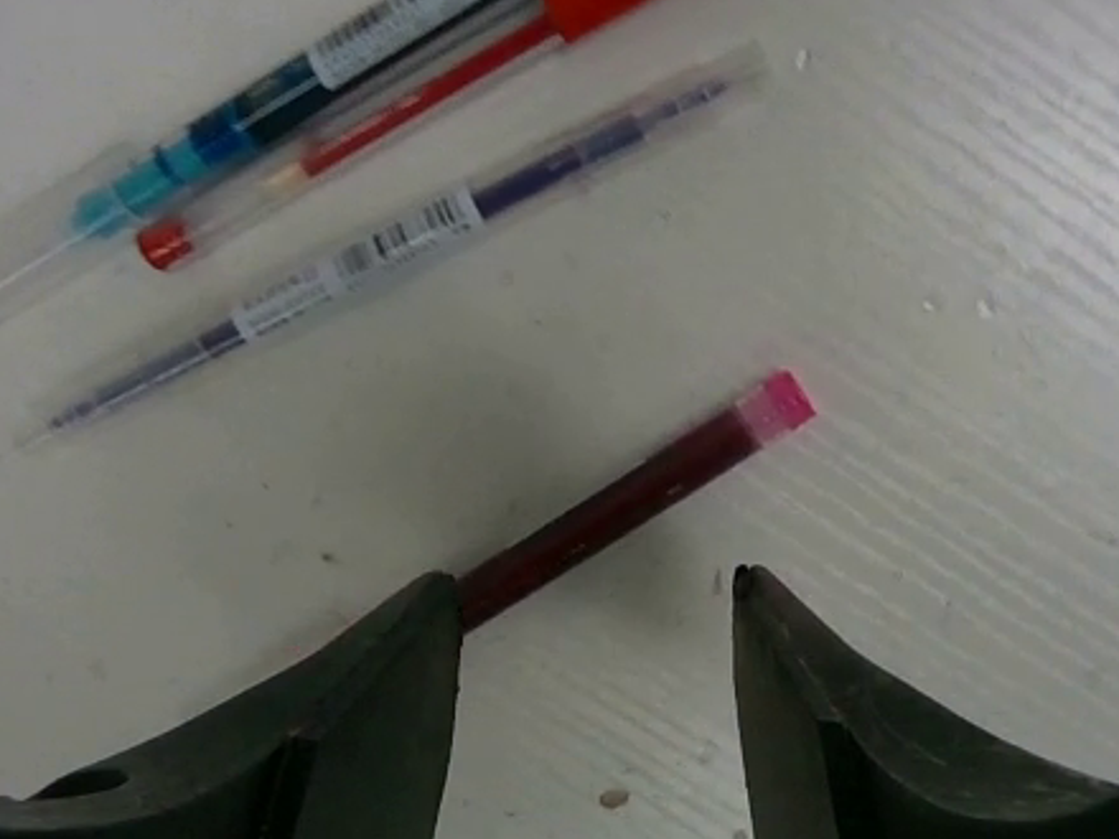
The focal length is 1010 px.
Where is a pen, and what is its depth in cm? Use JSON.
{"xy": [436, 225], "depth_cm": 16.9}
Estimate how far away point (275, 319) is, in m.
0.17
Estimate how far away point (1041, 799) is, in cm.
6.5
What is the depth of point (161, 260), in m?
0.18
